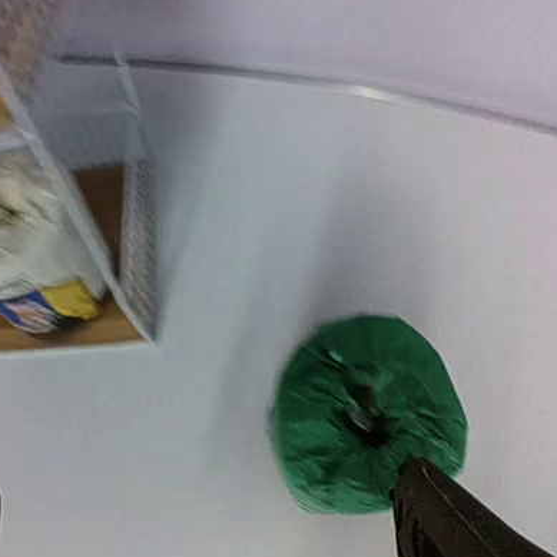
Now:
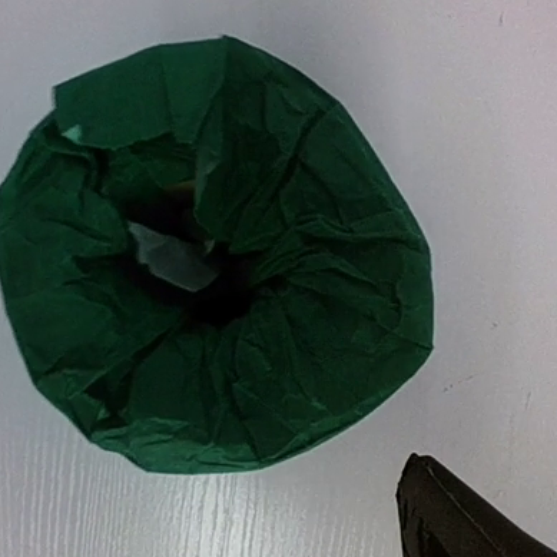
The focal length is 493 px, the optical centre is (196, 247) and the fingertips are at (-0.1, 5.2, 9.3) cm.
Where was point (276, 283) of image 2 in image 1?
[402, 432]
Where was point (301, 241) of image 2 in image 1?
[416, 415]
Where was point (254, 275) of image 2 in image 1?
[392, 427]
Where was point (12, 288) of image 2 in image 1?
[286, 416]
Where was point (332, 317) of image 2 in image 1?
[424, 449]
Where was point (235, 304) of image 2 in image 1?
[383, 439]
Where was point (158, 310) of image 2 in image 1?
[354, 436]
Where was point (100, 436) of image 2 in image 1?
[317, 488]
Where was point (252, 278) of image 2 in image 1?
[391, 428]
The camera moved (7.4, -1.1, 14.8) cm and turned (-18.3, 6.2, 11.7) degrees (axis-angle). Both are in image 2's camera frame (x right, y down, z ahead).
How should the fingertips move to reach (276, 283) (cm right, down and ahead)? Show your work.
Match in image 1: (402, 432)
Lens distortion: too large to triangulate
Estimated depth ≈ 11.1 cm
Right of the camera = (x - centre x) × depth / focal length = (276 - 196) × 11.1 / 493 = 1.8 cm
Down from the camera = (y - centre y) × depth / focal length = (283 - 247) × 11.1 / 493 = 0.8 cm
From the fingertips = (right, down, depth) - fingertips = (1.8, 0.8, 11.1) - (-0.1, 5.2, 9.3) = (1.9, -4.4, 1.8) cm
Is that point where the fingertips would close? no
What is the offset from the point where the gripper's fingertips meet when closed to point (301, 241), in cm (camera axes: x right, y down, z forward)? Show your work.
Match in image 1: (416, 415)
Lens distortion: too large to triangulate
Estimated depth ≈ 10.9 cm
Right of the camera = (x - centre x) × depth / focal length = (301 - 196) × 10.9 / 493 = 2.3 cm
Down from the camera = (y - centre y) × depth / focal length = (241 - 247) × 10.9 / 493 = -0.1 cm
From the fingertips = (right, down, depth) - fingertips = (2.3, -0.1, 10.9) - (-0.1, 5.2, 9.3) = (2.4, -5.3, 1.6) cm
Is that point where the fingertips would close? no
